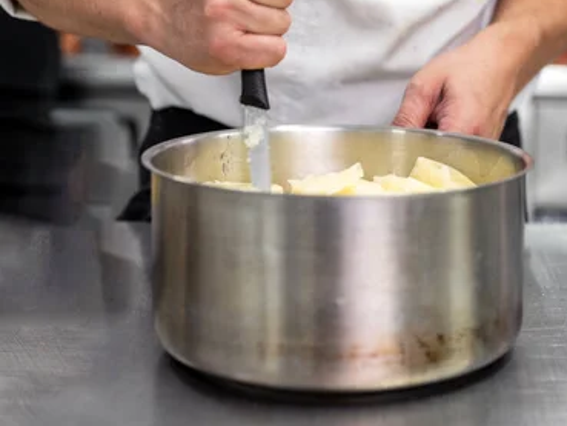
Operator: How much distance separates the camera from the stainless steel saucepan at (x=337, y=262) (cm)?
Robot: Approx. 110.5 centimeters.
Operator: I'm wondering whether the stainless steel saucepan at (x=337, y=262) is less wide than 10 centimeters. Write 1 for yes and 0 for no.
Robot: 0
